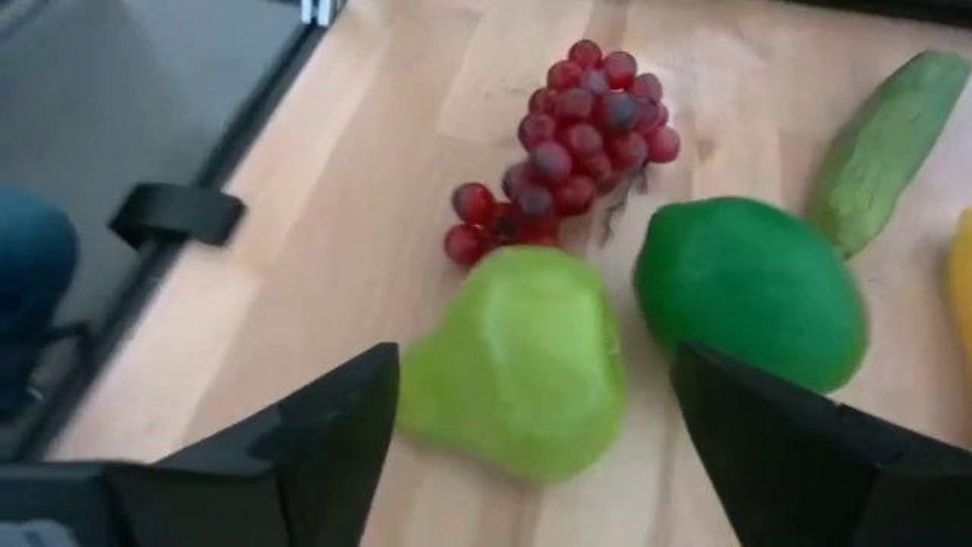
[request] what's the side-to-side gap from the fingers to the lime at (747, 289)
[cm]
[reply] 7.4 to the right
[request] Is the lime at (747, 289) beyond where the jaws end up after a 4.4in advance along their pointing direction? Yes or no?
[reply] No
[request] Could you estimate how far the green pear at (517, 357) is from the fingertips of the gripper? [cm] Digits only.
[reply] 3.3
